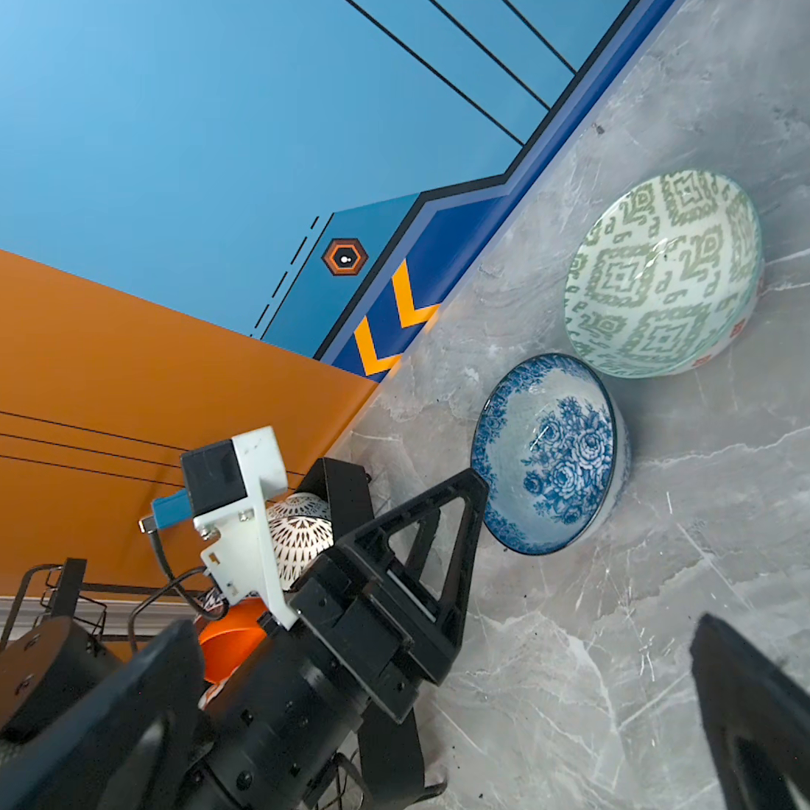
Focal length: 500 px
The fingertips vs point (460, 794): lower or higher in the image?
higher
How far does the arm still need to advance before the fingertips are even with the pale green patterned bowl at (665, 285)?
about 25.2 centimetres
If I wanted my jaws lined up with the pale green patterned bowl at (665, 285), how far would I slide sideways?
15.0 centimetres to the right
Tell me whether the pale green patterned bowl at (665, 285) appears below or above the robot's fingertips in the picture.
above
